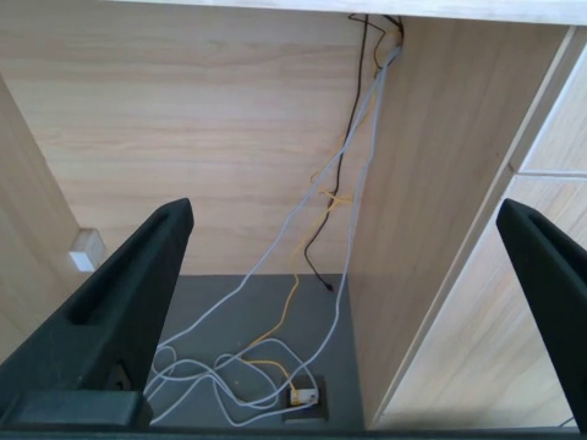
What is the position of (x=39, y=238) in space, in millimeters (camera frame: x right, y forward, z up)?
(-544, 931, -42)

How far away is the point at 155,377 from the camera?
3.462 feet

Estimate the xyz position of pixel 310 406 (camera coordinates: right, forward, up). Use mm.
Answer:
(43, 1006, -459)

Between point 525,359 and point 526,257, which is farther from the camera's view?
point 525,359

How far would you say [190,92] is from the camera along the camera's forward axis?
2.788 feet

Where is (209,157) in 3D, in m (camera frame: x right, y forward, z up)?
(-0.187, 0.957, 0.140)

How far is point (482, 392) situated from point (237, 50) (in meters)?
0.778

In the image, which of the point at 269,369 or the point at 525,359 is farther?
the point at 269,369

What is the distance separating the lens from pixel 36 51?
2.621ft

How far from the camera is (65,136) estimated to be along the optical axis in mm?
927

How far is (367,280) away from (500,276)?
0.502 meters

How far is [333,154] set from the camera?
0.947 meters

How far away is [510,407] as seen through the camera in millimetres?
789

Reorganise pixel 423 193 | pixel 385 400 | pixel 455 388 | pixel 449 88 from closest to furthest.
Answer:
pixel 449 88, pixel 423 193, pixel 455 388, pixel 385 400

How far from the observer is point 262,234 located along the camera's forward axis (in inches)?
44.64

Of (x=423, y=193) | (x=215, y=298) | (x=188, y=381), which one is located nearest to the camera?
(x=423, y=193)

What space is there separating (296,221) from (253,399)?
455 mm

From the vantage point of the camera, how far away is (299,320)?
114.6cm

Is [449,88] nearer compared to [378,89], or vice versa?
[449,88]

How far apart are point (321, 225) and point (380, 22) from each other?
1.725ft

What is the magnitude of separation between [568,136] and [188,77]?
27.13 inches

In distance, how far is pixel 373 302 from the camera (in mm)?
896
